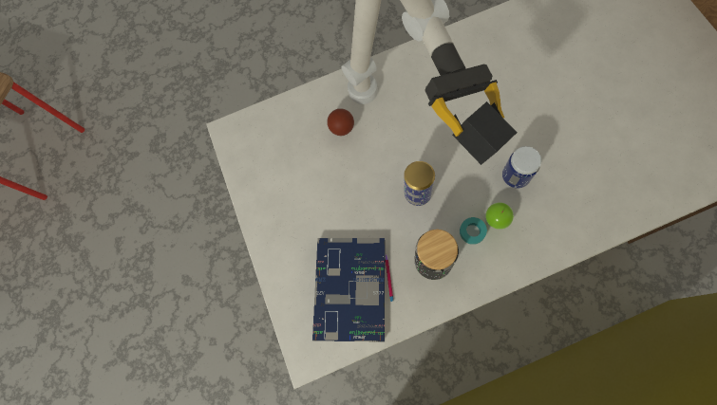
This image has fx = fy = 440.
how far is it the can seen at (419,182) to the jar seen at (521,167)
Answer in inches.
8.8
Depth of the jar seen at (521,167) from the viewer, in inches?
36.6
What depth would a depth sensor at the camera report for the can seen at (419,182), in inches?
36.3
